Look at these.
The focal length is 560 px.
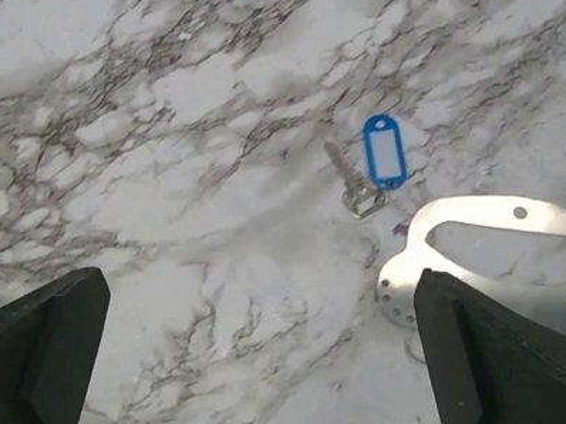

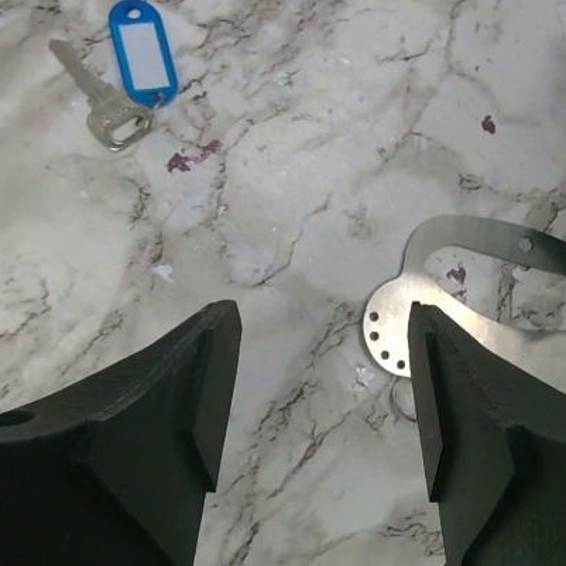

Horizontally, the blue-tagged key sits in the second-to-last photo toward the right.
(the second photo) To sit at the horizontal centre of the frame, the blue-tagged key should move right.
